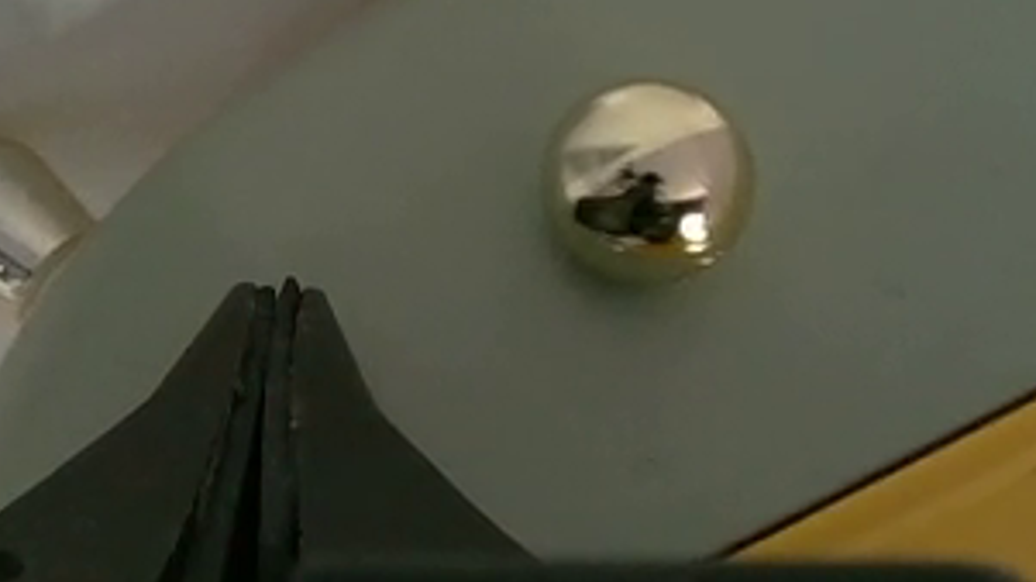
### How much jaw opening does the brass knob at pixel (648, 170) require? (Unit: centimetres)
The brass knob at pixel (648, 170): about 2.1 cm.

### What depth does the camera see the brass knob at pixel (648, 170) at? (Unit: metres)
Approximately 0.137 m.

